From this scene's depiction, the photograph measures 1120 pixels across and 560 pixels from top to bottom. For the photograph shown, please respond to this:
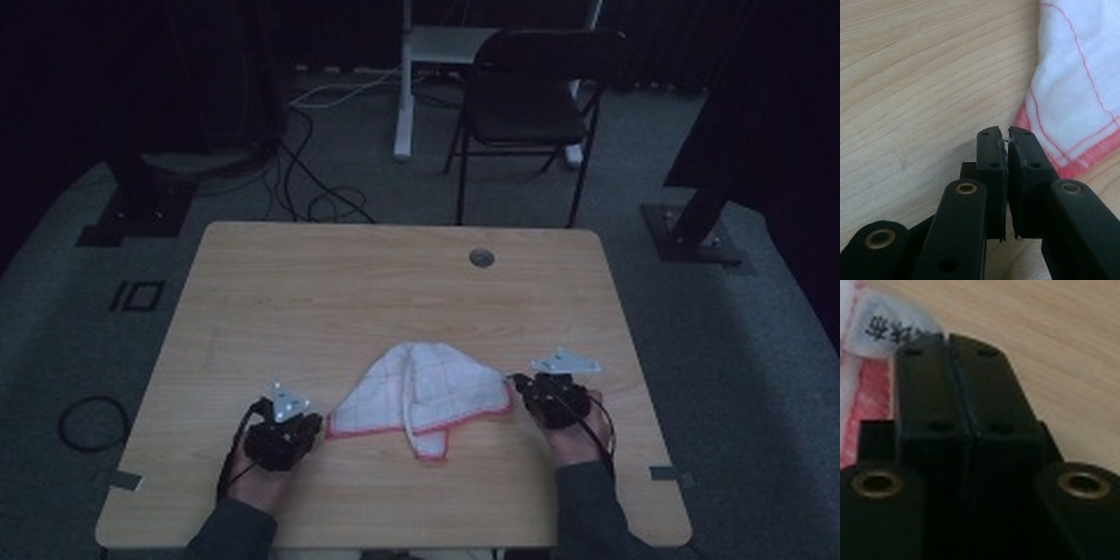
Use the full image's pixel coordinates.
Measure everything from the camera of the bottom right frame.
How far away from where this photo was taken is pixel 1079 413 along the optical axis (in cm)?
16.2

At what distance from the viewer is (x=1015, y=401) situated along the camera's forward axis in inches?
3.51

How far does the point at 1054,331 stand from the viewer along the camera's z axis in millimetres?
171

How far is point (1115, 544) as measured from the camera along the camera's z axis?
6.6 cm

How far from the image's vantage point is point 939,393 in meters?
0.090

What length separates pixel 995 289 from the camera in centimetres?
17.5

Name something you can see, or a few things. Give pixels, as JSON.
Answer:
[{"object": "small white tag", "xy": [883, 328]}]

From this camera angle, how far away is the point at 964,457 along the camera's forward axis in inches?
3.17

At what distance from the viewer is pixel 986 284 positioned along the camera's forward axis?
0.175 m
